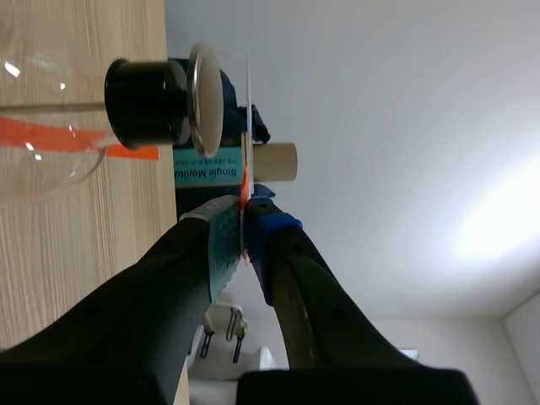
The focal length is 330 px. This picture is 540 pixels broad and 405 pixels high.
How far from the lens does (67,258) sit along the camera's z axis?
275 mm

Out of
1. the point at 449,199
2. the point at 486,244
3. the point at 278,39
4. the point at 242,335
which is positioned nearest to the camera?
the point at 278,39

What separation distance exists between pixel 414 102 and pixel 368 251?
0.893 m

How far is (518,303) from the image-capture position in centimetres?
214.3

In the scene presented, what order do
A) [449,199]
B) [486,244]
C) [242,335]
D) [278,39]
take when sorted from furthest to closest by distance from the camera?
[242,335] → [486,244] → [449,199] → [278,39]

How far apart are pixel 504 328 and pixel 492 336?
10.5cm

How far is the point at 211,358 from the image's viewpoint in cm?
248.3

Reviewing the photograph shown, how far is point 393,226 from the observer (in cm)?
153.1

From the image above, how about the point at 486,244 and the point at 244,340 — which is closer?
the point at 486,244

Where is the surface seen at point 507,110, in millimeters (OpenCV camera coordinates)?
(729, -284, 1021)

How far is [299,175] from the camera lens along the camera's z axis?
4.206ft

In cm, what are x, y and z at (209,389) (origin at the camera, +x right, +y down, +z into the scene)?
(-44.6, 128.7, 222.7)

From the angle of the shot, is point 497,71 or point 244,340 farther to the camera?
point 244,340

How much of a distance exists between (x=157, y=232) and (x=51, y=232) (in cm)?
20.5

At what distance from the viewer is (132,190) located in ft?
1.284

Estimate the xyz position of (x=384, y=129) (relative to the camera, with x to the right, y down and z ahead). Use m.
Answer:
(0.364, -0.238, 1.100)

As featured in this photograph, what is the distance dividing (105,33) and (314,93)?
0.735 metres

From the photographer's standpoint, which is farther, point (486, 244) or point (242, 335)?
point (242, 335)

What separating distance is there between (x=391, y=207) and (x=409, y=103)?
1.744 feet

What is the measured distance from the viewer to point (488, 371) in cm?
223.7

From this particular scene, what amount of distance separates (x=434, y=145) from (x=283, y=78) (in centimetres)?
58.8

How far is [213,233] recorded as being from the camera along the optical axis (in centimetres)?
10.5

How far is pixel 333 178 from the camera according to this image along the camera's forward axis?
1290 millimetres
